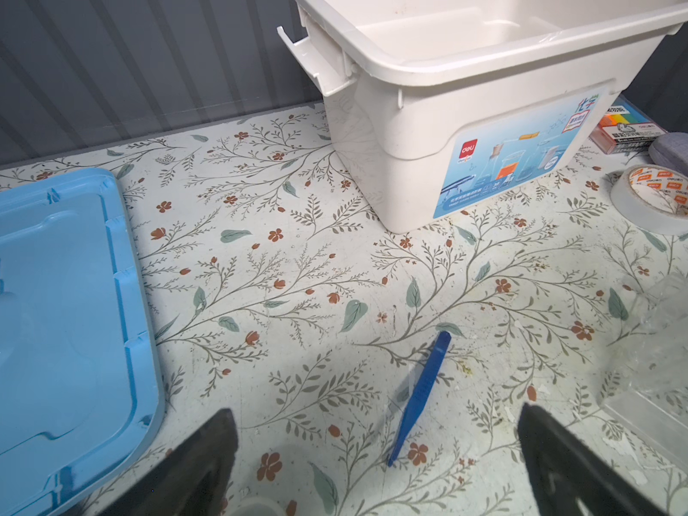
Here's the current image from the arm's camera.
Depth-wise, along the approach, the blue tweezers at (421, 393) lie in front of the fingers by 8.8 centimeters.
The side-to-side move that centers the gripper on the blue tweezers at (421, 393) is 3.4 centimeters to the right.
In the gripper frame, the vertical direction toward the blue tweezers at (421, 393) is down.
